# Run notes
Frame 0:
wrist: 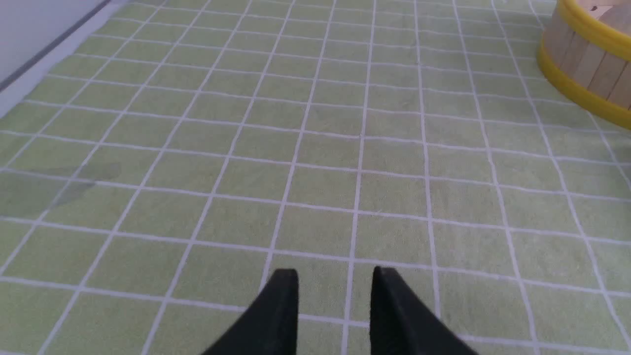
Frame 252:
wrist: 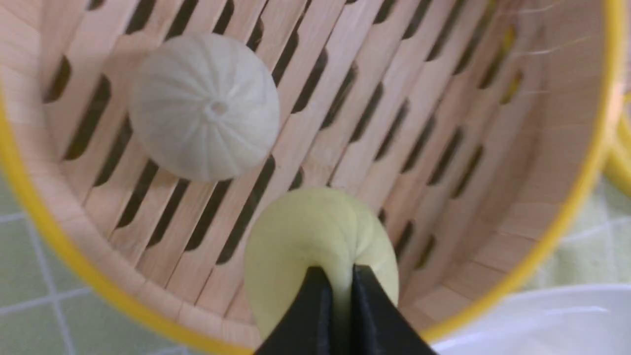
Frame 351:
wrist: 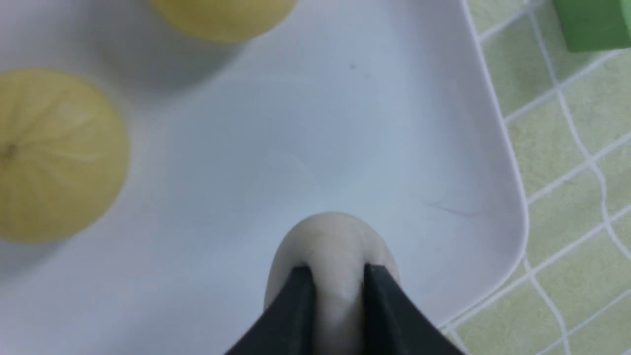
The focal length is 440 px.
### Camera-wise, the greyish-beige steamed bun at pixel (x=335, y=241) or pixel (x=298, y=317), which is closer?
pixel (x=298, y=317)

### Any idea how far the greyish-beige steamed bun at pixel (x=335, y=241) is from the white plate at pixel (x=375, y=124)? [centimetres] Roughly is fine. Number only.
9

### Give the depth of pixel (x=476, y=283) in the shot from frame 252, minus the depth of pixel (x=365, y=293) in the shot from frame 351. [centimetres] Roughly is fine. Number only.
9

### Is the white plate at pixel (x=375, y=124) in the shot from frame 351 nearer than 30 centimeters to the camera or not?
Yep

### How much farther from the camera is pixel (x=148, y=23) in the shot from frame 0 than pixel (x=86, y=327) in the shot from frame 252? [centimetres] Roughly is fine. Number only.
29

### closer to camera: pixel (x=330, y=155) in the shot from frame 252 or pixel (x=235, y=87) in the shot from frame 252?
pixel (x=235, y=87) in the shot from frame 252

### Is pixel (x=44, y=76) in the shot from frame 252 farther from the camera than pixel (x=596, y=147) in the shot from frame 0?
Nope

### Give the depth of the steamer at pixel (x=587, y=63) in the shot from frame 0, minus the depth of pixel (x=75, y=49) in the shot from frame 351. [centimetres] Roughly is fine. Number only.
22

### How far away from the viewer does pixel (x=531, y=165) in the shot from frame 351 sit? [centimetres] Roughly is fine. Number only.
22

